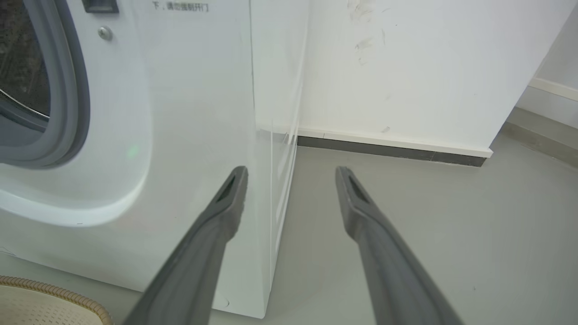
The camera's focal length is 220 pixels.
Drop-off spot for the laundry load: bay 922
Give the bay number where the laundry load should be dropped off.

The laundry load should be dropped off at bay 922.

The marked white wall at (406,67) to point (99,309), how far? A rough figure will do. Use a full sentence.

The segment joining the marked white wall at (406,67) and point (99,309) has a length of 843 millimetres.

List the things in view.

In view are a white front-loading washing machine, a beige woven item, a scuffed white wall with a baseboard, a grey floor and two grey gripper fingers.

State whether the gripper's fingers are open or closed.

The gripper's fingers are open, with a gap between them.

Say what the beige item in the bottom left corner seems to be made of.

It seems to be made of a woven material, like wicker or a plastic imitation of it.

